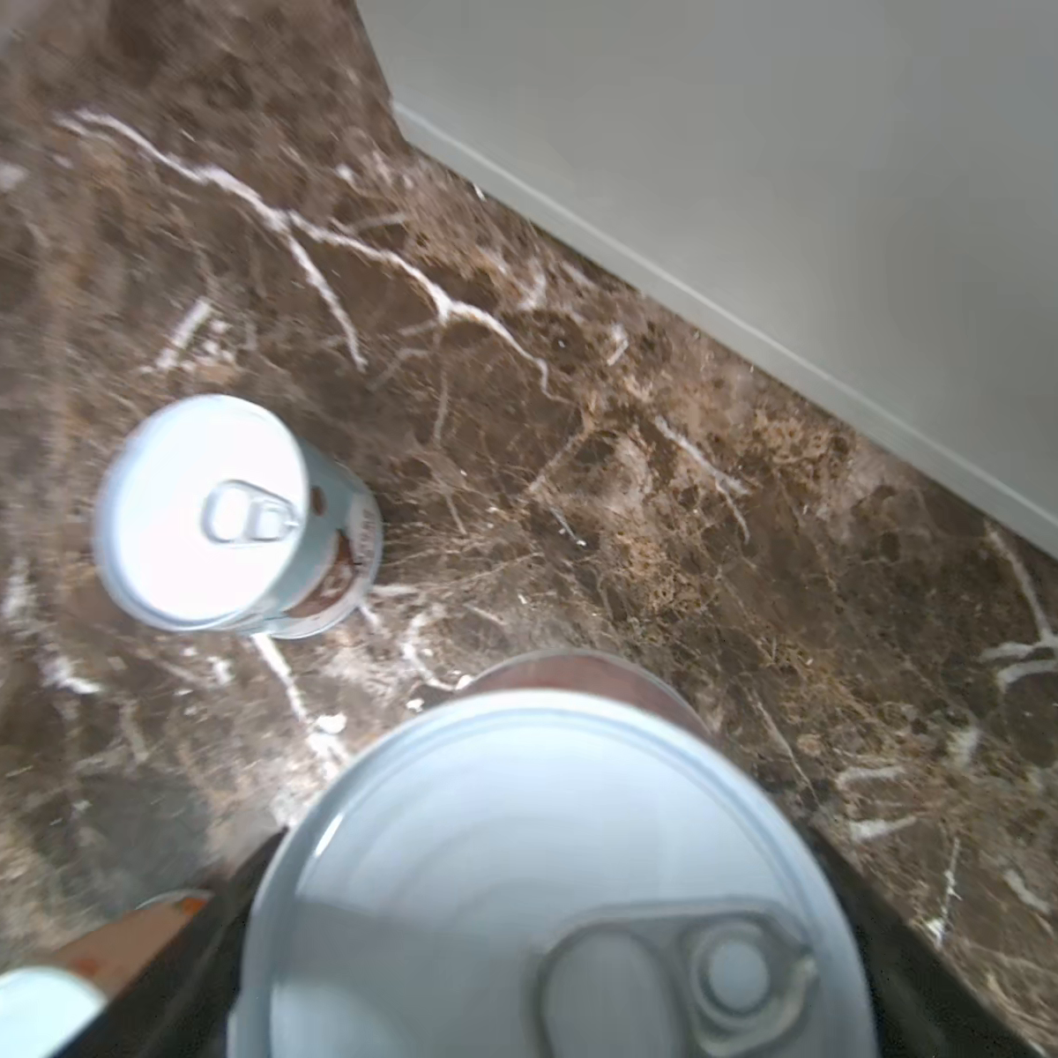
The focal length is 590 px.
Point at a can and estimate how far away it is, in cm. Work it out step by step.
Pixel: (237, 526)
Endpoints: (231, 629), (246, 401)
Apparent size = sqrt((246 - 231)**2 + (629 - 401)**2) = 228 px
Actual size ~ 7.2 cm
Depth = focal length * actual size / apparent size = 590 * 7.2 / 228 = 18.6 cm
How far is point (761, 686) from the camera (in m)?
0.224
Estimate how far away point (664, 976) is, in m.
0.067
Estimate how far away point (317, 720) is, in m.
0.241
